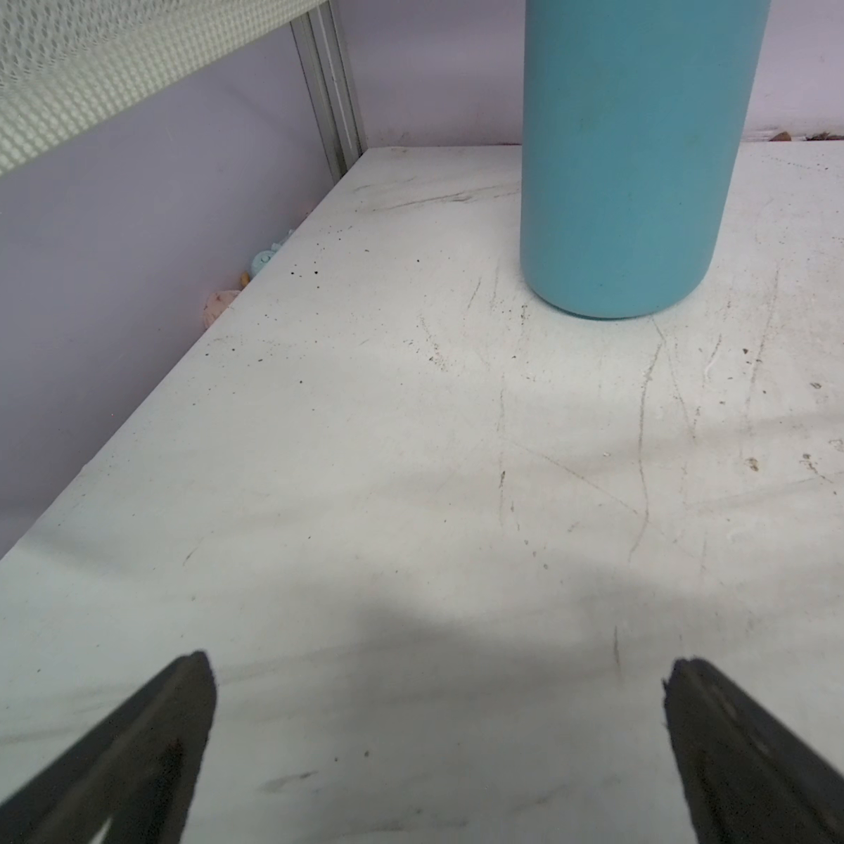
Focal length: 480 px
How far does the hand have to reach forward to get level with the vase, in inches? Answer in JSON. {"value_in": 6.0}
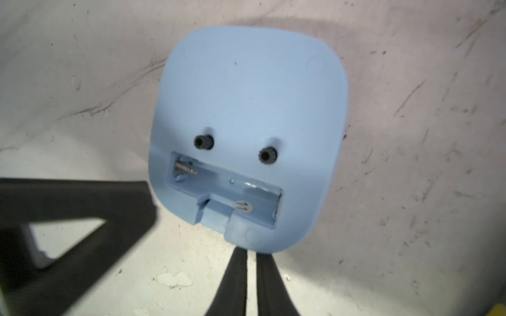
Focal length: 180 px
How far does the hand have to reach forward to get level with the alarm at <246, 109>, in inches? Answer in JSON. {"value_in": 0.5}
